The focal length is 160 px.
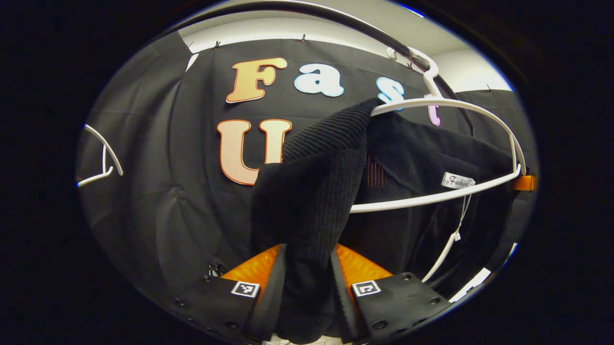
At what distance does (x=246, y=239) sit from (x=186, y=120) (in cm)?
75.5

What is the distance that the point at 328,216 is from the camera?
0.12 metres

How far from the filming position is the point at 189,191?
0.59 meters

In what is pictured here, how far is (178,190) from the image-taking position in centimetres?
54.7

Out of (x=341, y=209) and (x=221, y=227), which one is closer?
(x=341, y=209)

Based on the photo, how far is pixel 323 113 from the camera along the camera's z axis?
0.61 m

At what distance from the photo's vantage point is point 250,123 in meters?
0.60

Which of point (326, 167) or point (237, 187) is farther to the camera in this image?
point (237, 187)

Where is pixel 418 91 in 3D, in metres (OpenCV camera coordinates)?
(0.728, -0.620, 0.645)

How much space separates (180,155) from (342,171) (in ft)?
2.51

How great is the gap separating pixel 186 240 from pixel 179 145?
531 mm

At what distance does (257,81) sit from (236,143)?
368 millimetres

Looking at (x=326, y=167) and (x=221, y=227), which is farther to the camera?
(x=221, y=227)

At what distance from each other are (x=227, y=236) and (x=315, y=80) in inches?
40.28

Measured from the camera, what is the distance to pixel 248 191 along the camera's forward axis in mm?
645

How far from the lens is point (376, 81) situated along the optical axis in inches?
23.75

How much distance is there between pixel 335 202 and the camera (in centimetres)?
11.5

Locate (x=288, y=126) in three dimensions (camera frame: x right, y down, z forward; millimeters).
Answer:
(-74, -235, 606)

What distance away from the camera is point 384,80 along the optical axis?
1.966ft

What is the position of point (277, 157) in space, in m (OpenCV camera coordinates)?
(-0.117, -0.084, 0.620)

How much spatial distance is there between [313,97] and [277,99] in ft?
0.54
